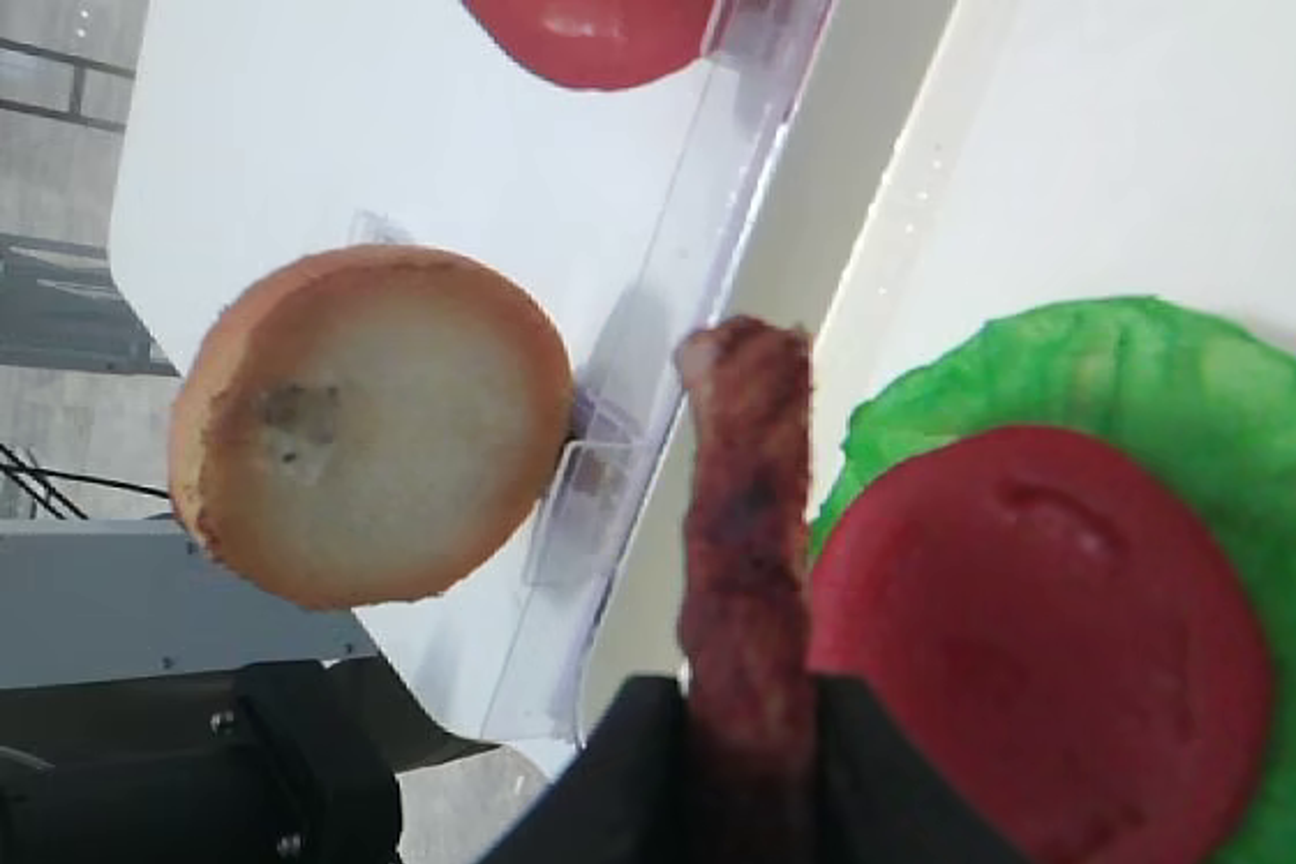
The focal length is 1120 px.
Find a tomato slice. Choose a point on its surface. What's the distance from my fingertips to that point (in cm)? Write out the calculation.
Where the fingertips would meet: pixel (741, 749), depth ≈ 12.2 cm
Tomato slice: pixel (1049, 622), depth ≈ 17.4 cm
Ahead = object depth - fingertip depth = 17.4 - 12.2 = 5.2 cm
Right of the fingertips ≈ 4.7 cm
Down from the fingertips ≈ -0.9 cm
Distance = √(ahead² + right² + down²) = √(5.2² + 4.7² + (-0.9)²) = 7.1 cm
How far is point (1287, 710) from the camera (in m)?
0.160
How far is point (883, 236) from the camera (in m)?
0.240
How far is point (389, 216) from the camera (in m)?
0.385
